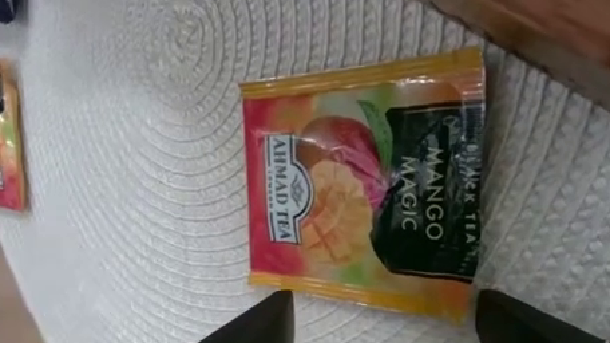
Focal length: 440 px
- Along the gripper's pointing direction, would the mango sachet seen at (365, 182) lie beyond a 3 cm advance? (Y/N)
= N
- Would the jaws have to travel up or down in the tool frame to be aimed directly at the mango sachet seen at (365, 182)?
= up
